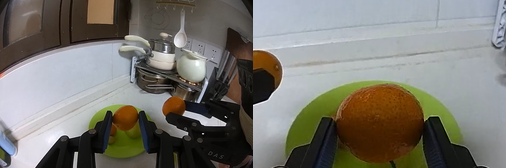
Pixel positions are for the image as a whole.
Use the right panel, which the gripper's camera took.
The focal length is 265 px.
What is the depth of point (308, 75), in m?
0.463
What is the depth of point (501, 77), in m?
0.442
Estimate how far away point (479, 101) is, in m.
0.395
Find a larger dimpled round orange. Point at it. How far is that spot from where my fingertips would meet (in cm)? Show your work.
Where the fingertips would meet: at (383, 124), depth ≈ 12.9 cm
Larger dimpled round orange: at (380, 129), depth ≈ 10.8 cm
Ahead = object depth − fingertip depth = 10.8 − 12.9 = -2.1 cm
Right of the fingertips ≈ -0.1 cm
Down from the fingertips ≈ -0.4 cm
Distance = √(ahead² + right² + down²) = √((-2.1)² + (-0.1)² + (-0.4)²) = 2.1 cm
